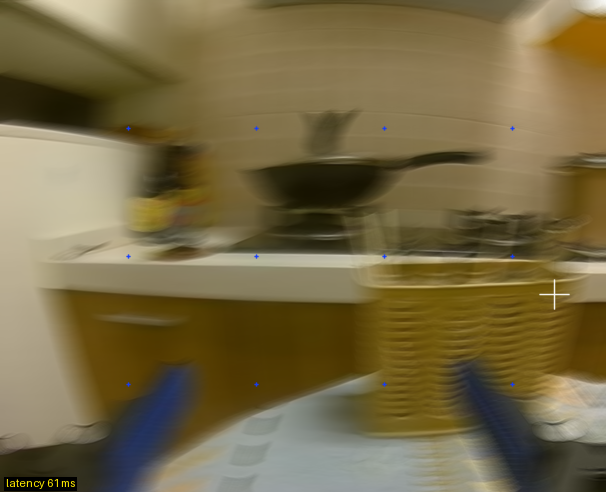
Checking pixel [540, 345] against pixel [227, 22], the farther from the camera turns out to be pixel [227, 22].
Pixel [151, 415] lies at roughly 80 mm from the camera.
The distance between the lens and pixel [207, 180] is 1053 mm.
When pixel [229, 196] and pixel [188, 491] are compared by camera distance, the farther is pixel [229, 196].
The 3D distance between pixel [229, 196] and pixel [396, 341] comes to 895 mm.
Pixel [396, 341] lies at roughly 244 mm from the camera.
